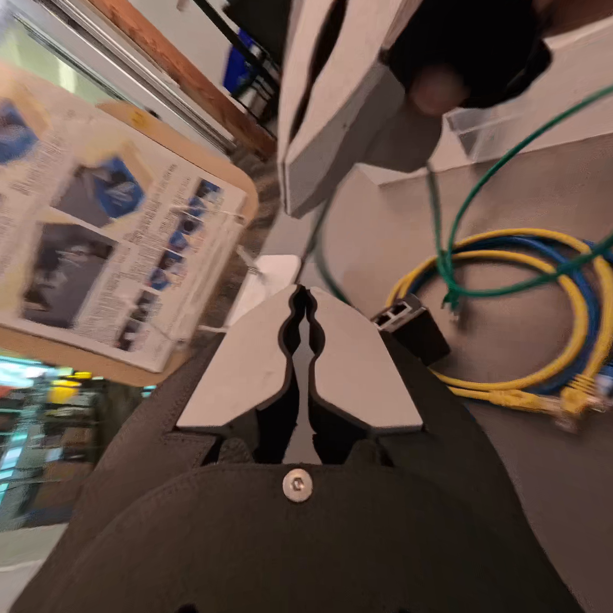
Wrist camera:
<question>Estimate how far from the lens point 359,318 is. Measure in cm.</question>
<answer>Looking through the camera, point 359,318 is about 10 centimeters away.</answer>
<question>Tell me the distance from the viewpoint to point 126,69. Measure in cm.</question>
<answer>From the viewpoint of this photo, point 126,69 is 342 centimeters away.</answer>
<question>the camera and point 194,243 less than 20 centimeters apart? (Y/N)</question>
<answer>N</answer>
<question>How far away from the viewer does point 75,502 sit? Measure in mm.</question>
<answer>The depth of point 75,502 is 2585 millimeters.</answer>
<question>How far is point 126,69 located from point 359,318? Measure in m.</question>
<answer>The 3D distance between point 126,69 and point 359,318 comes to 5.18 meters.</answer>
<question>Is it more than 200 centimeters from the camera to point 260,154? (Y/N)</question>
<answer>Y</answer>
